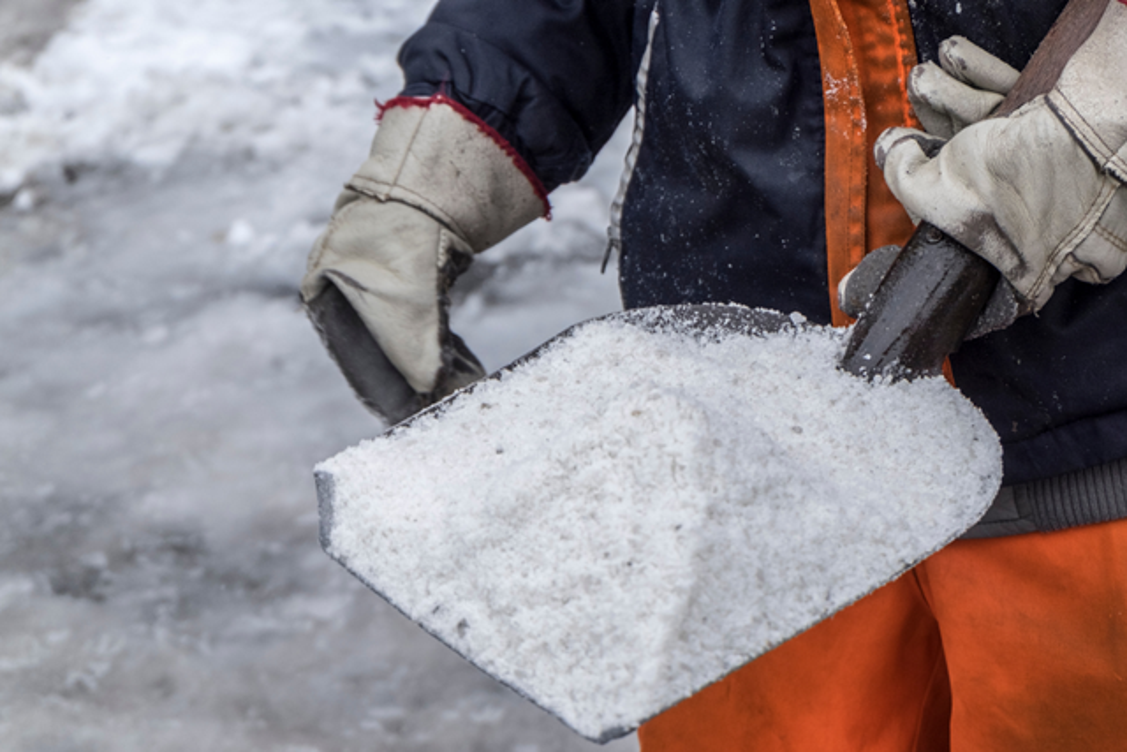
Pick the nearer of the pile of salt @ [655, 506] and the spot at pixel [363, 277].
pile of salt @ [655, 506]
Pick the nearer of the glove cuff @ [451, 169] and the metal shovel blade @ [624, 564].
metal shovel blade
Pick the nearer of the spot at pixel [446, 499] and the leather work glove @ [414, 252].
spot at pixel [446, 499]
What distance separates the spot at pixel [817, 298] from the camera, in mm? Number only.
689
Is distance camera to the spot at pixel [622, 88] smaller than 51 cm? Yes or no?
No.
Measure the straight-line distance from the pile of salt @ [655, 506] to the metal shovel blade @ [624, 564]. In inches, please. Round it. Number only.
1
